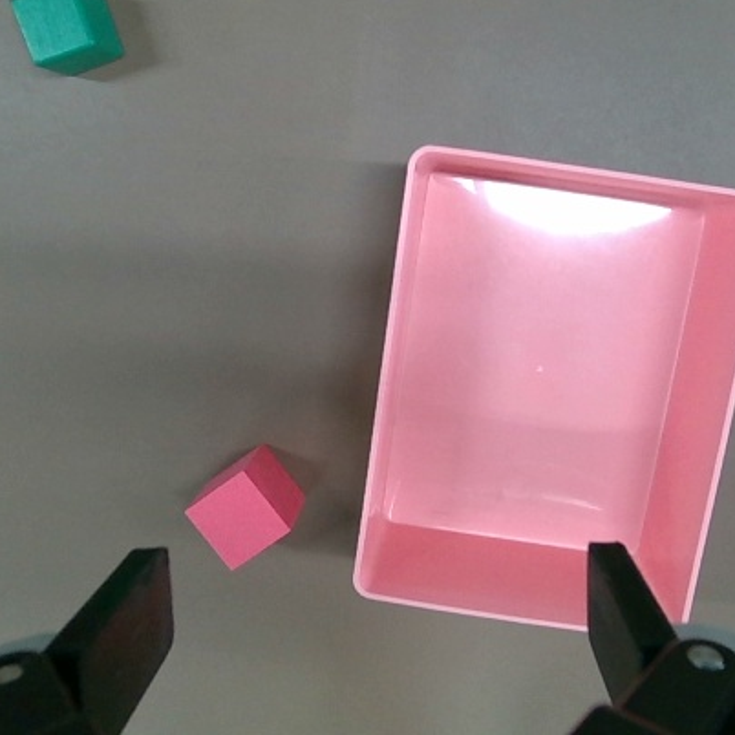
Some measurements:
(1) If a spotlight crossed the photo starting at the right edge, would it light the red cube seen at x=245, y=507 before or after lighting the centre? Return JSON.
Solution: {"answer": "after"}
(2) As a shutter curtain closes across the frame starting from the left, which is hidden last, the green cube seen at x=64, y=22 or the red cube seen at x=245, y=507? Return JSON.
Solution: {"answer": "the red cube"}
